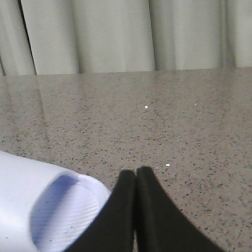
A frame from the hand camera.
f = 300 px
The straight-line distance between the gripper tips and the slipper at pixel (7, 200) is 11.6 cm.
